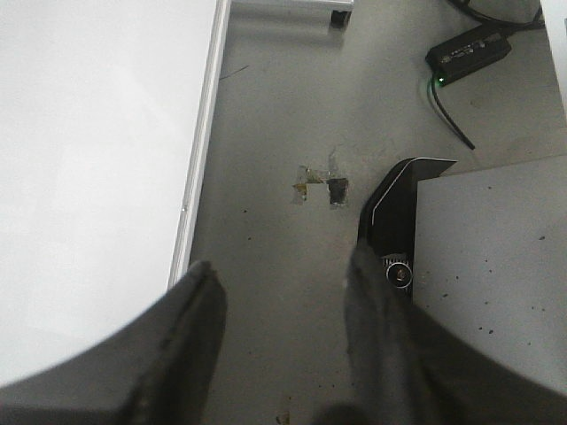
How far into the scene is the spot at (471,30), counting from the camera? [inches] 43.0 in
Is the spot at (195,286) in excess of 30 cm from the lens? No
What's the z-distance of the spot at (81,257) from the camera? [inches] 12.2 in
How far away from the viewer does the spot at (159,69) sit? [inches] 14.5 in
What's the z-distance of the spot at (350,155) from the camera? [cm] 106.7 cm
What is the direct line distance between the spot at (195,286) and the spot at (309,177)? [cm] 95.9 cm
